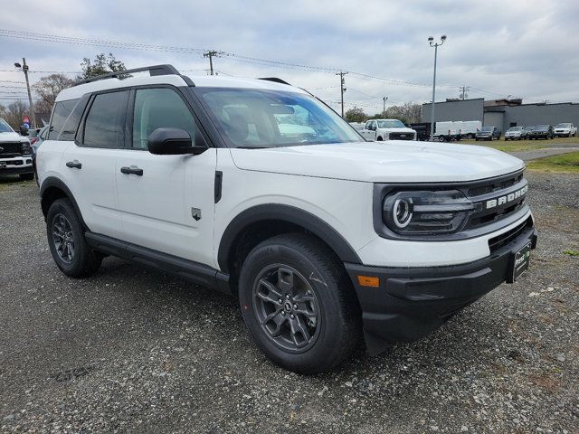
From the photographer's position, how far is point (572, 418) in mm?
2303

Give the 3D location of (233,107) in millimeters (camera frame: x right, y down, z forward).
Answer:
(-408, -806, 3266)

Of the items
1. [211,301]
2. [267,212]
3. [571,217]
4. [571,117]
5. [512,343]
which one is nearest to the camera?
[267,212]

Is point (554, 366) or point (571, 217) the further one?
point (571, 217)

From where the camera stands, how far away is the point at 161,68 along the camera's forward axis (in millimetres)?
3537

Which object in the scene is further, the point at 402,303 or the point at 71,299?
the point at 71,299

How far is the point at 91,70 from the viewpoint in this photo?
3123 centimetres

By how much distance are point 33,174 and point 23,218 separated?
7460 millimetres

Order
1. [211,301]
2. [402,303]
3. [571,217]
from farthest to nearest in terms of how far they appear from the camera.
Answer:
[571,217], [211,301], [402,303]

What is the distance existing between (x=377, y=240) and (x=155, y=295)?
8.66 feet

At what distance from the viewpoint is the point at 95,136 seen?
13.2ft

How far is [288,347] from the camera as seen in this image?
107 inches

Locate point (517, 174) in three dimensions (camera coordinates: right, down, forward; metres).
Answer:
(1.48, -0.27, 2.89)

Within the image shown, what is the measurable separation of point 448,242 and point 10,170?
47.0ft

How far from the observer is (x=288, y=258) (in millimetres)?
2551

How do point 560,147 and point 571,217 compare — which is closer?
point 571,217

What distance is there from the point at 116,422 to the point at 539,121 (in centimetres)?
7822

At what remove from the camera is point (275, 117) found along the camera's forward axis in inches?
133

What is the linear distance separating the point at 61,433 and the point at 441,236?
2162 millimetres

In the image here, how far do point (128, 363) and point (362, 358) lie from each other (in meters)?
1.54

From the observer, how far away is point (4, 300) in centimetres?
414

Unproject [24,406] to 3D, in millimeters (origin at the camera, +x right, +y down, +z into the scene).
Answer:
(-1484, 1063, 2498)

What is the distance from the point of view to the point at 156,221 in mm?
3357
